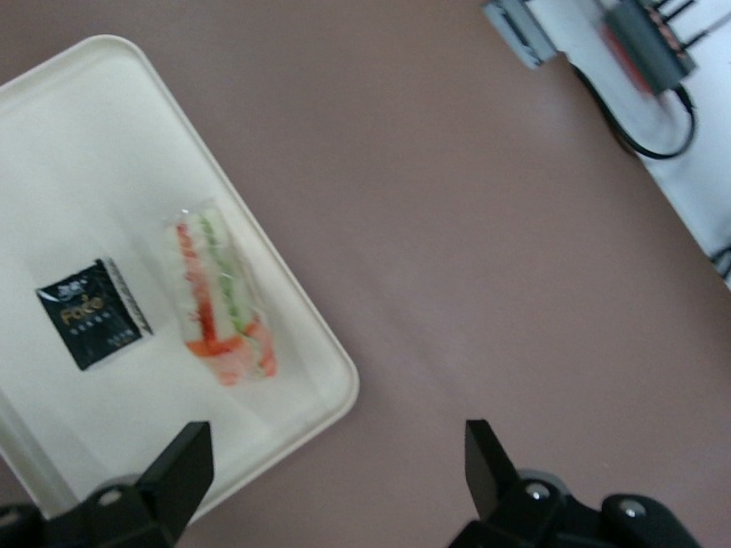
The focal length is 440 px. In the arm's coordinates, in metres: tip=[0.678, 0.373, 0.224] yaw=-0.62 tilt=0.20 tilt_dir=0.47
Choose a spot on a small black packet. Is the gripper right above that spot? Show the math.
Small black packet: at (97, 319)
Spot straight below the gripper: (337, 349)
Gap right in the picture: about -0.184 m
Gap up in the picture: about 0.032 m
Picture right, in the arm's axes = (cos(yaw), sin(yaw)) = (cos(-0.62), sin(-0.62)) = (0.814, -0.581)
Picture up, in the arm's axes = (-sin(yaw), cos(yaw)) = (0.581, 0.814)
Move = gap right * picture right + gap up * picture up = -0.184 * (0.814, -0.581) + 0.032 * (0.581, 0.814) = (-0.131, 0.133) m
New position = tip + move = (0.678, 0.373) + (-0.131, 0.133) = (0.547, 0.506) m
Length of the move = sqrt((-0.131)^2 + 0.133^2) = 0.187 m
Lined up (within 0.02 m)? 0.187 >= 0.02, so no
